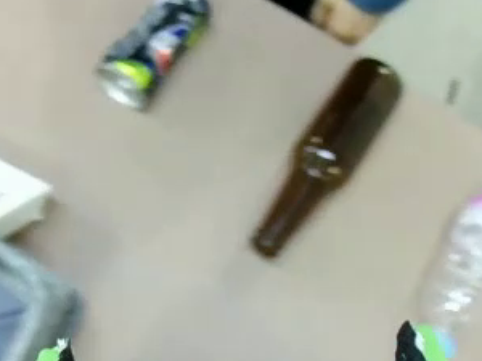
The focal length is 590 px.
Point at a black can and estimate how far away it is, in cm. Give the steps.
Location: (140, 60)
Edge pixels: (134, 28), (176, 60)
Span in pixels = sqrt((176 - 134)^2 + (60 - 28)^2) = 53 px
Real span: about 4.6 cm
Distance = focal length * real span / span in pixels = 590 * 4.6 / 53 = 51.2 cm
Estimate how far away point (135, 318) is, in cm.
45.4
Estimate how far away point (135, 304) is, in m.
0.458
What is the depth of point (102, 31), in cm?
53.0
